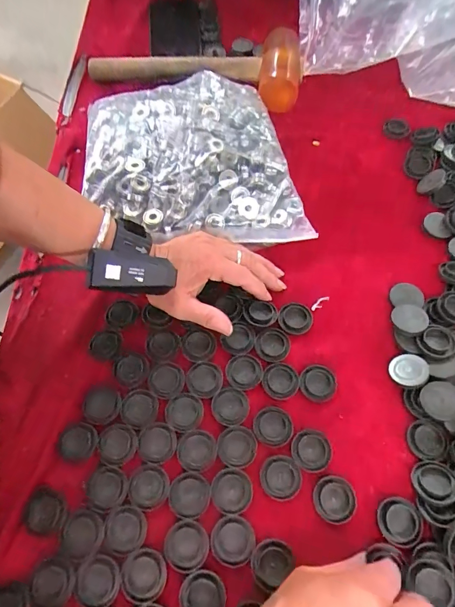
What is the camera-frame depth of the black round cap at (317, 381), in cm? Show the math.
Opposite edges: (317, 364), (317, 402)
Real size across the view ≈ 3.4 cm
Size in the image = 402 − 364 = 38 px
Focal length ≈ 380 px
Distance = focal length × real size / size in the image = 380 × 3.4 / 38 = 34.0 cm
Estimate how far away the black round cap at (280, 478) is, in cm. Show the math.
Opposite edges: (280, 455), (280, 500)
Real size across the view ≈ 3.7 cm
Size in the image = 500 − 455 = 45 px
Distance = focal length × real size / size in the image = 380 × 3.7 / 45 = 31.2 cm
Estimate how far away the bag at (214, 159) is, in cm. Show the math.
Opposite edges: (81, 193), (298, 193)
Real size across the view ≈ 24.6 cm
Size in the image = 298 − 81 = 217 px
Distance = focal length × real size / size in the image = 380 × 24.6 / 217 = 43.1 cm
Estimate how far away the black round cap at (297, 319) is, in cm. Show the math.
Opposite edges: (277, 319), (313, 319)
Real size across the view ≈ 3.5 cm
Size in the image = 313 − 277 = 36 px
Distance = focal length × real size / size in the image = 380 × 3.5 / 36 = 36.9 cm
